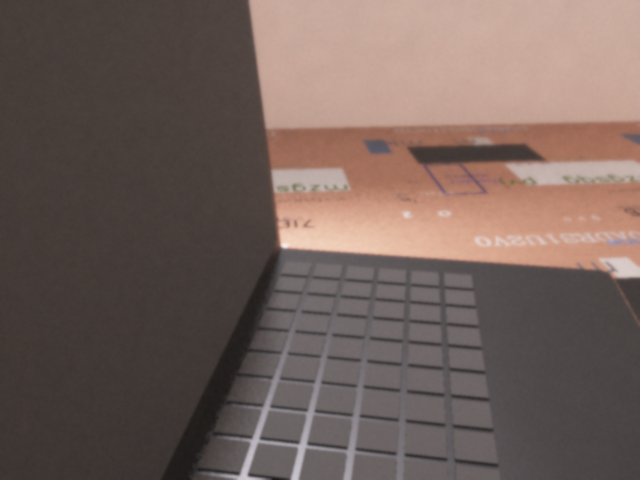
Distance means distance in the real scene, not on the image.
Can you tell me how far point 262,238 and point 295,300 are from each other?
1.67 inches

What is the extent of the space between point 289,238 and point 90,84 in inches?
10.69

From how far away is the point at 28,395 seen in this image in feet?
0.49

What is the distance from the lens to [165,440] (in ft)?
0.73

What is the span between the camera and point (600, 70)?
706 millimetres

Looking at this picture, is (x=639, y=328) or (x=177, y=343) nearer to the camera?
(x=177, y=343)

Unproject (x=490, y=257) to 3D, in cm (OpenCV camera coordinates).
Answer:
(11.4, 1.2, 41.8)

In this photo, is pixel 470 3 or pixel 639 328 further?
pixel 470 3

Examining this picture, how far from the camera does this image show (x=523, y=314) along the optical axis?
13.08 inches

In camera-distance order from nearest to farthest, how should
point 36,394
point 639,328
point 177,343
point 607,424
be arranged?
point 36,394, point 177,343, point 607,424, point 639,328

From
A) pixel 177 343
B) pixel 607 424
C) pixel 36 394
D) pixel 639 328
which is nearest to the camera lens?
pixel 36 394

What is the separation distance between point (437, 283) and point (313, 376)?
0.363ft

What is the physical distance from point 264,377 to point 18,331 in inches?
5.94

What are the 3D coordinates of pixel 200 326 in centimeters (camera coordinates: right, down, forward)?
(-4.9, 3.6, 25.9)

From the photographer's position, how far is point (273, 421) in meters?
0.26

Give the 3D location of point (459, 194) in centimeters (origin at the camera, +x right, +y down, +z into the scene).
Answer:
(11.6, -3.8, 52.1)

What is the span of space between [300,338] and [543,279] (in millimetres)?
154

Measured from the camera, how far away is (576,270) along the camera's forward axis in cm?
37.7

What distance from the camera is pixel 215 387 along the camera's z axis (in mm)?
277

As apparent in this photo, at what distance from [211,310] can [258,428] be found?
54 millimetres

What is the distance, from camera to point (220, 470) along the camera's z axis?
9.16 inches

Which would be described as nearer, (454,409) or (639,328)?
(454,409)

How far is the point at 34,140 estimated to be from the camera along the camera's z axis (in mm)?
153
